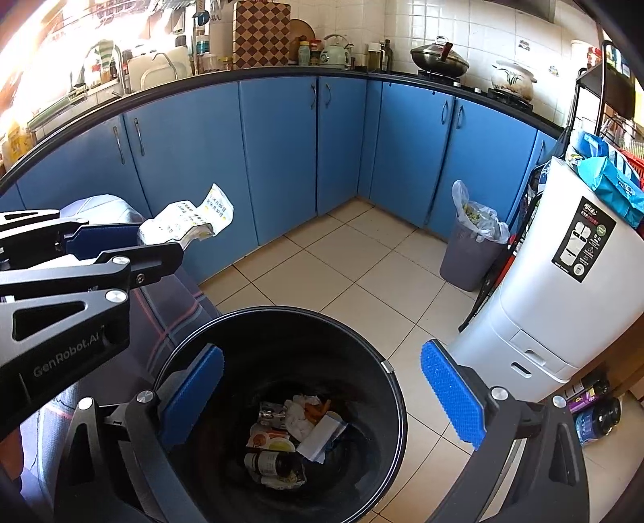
Based on this photo, what's the distance between the plastic liner at (494, 230) and the packet at (188, 219)? I need it in mm. No need to be exact. Answer in JSON.
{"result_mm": 989}
how far away is the spot at pixel (267, 107) from the bin at (386, 386)
I need it in mm. No need to be exact. Answer in JSON.
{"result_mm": 892}
How far off is the plastic liner at (494, 230) from whoever took this picture? I need it in mm. No need to be exact. Answer in JSON.
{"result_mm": 769}
